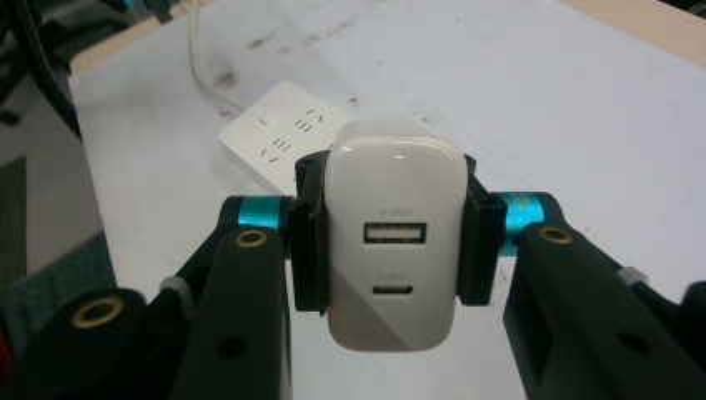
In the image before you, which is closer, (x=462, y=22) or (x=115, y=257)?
(x=115, y=257)

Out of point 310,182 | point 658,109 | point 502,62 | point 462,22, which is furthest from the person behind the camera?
point 462,22

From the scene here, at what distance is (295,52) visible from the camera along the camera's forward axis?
0.411 metres

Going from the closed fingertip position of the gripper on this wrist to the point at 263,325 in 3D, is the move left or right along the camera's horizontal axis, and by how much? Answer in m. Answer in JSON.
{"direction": "left", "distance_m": 0.022}

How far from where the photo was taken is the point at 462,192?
87mm

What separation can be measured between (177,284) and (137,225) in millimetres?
295

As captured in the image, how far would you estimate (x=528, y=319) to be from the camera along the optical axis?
0.073m

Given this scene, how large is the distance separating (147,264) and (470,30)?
382 mm

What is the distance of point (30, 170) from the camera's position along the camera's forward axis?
1.310 m

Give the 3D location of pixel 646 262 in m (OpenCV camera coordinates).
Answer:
(0.190, 0.041, 0.232)

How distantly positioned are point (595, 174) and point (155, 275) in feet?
1.152

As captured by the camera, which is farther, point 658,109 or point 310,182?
point 658,109

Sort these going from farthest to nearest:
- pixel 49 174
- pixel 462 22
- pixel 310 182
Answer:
1. pixel 49 174
2. pixel 462 22
3. pixel 310 182

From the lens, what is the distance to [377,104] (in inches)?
13.65

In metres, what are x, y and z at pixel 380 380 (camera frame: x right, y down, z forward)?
(0.017, 0.112, 0.224)

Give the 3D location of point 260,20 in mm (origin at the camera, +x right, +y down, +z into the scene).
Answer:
(-116, -226, 456)

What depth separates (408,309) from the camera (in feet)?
0.312

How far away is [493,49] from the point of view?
35.9 centimetres

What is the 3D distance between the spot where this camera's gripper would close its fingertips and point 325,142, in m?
0.190

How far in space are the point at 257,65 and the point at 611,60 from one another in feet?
1.160

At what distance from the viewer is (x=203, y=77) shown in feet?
1.350

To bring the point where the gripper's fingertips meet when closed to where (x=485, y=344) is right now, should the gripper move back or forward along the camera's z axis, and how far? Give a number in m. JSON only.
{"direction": "forward", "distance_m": 0.112}

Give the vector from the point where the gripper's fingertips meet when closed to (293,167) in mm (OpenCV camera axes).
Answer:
(-55, -32, 173)

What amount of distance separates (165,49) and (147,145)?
0.165 m

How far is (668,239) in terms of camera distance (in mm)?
237

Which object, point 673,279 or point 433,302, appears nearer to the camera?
point 433,302

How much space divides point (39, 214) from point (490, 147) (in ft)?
4.809
